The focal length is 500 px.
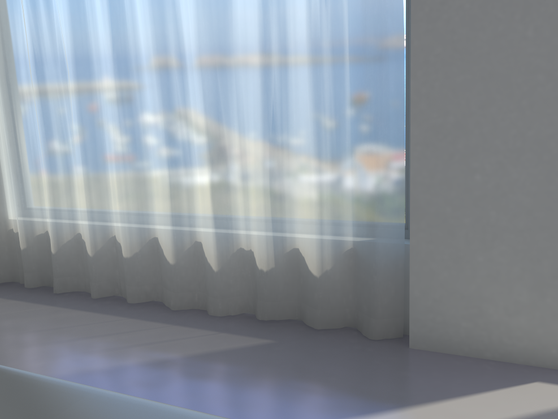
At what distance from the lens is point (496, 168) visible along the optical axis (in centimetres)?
221

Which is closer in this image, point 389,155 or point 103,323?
point 389,155

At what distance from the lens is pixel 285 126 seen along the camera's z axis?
2.69m

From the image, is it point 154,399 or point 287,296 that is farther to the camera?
point 287,296

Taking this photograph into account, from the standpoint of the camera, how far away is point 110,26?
2958mm

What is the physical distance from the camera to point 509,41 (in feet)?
6.89

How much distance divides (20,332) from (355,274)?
77.8 inches

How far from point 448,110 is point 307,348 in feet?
4.43

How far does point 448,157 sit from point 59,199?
2.55 meters

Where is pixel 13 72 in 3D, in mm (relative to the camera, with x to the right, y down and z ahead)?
(-1802, -930, 3405)

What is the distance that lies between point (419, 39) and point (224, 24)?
3.48 feet

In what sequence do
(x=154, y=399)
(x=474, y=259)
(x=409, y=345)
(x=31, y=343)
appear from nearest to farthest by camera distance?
(x=154, y=399), (x=474, y=259), (x=409, y=345), (x=31, y=343)

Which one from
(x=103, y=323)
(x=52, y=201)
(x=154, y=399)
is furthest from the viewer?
(x=52, y=201)

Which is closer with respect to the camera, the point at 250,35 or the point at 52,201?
the point at 250,35

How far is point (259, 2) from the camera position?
2.56 m

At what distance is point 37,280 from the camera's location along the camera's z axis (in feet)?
12.1

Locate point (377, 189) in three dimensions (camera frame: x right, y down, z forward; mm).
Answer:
(485, -99, 2472)

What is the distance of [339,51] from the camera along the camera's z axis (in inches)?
98.3

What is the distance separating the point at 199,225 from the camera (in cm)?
305

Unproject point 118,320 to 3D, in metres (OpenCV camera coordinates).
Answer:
(-0.98, 0.67, 3.05)

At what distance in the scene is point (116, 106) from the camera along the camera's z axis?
3050 mm

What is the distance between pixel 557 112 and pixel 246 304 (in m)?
1.91

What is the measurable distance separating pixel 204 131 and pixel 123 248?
99 cm
